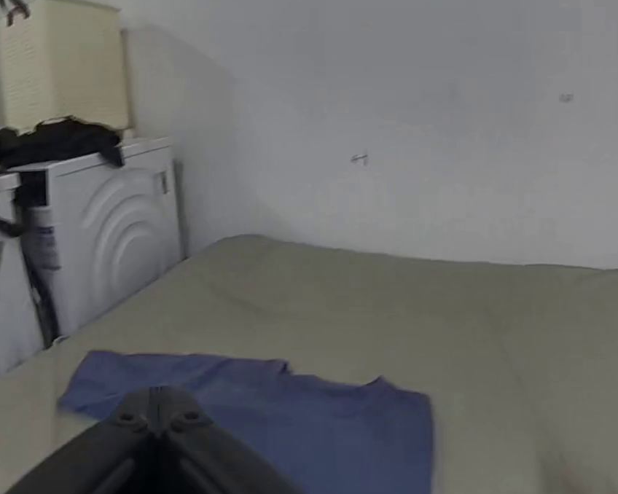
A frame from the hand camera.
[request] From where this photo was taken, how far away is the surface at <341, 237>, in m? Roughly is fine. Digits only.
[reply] 1.3
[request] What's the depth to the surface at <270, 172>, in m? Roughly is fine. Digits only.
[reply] 1.3
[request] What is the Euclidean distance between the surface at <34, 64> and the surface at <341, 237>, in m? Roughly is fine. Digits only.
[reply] 1.1
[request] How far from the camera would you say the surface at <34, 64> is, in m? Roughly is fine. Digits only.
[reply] 0.9
